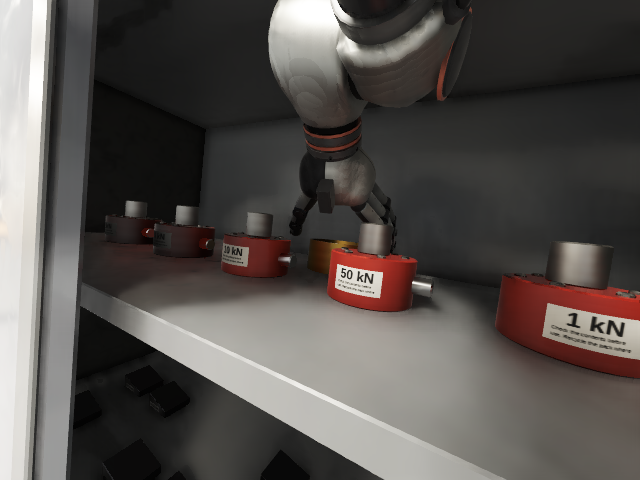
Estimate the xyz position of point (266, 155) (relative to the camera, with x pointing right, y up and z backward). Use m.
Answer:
(-0.133, 0.210, -0.628)

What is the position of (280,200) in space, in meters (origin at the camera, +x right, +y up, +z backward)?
(-0.095, 0.095, -0.607)

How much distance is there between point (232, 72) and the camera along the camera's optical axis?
1.415 ft

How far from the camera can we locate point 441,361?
14.0cm

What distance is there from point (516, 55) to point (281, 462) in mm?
655

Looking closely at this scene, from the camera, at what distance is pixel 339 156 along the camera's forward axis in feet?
0.829

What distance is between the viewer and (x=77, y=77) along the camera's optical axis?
135 mm

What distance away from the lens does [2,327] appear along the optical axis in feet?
0.561

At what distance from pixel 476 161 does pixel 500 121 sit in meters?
0.067

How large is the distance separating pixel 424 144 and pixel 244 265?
37.9 centimetres

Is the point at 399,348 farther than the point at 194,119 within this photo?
No

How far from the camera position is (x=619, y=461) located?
84mm

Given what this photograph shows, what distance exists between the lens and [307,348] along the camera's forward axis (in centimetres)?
13.8

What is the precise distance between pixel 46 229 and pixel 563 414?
0.848ft

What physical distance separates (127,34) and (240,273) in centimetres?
39.0

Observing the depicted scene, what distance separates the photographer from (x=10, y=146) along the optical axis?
0.539 ft

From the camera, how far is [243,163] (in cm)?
66.5

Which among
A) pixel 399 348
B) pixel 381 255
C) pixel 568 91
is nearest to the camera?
pixel 399 348

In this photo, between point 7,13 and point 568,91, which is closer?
point 7,13

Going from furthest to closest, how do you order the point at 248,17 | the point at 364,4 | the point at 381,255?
the point at 248,17 → the point at 381,255 → the point at 364,4

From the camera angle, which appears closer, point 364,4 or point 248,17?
point 364,4

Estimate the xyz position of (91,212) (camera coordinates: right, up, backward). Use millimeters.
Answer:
(-480, 58, -532)

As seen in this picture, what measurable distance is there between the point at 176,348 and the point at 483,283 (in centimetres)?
43.9
